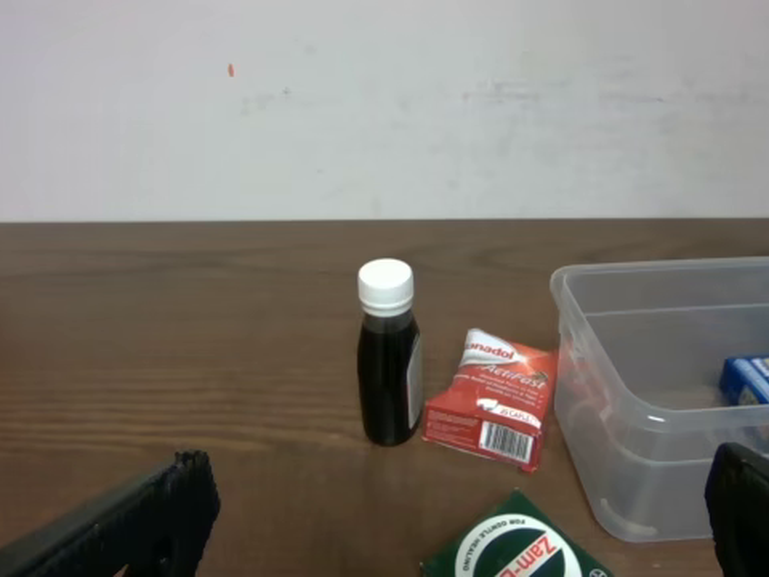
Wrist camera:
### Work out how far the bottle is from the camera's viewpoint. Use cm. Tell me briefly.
It's about 28.3 cm away.

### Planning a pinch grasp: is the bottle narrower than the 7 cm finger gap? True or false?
true

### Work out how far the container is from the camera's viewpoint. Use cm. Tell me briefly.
Roughly 31.2 cm from the viewpoint.

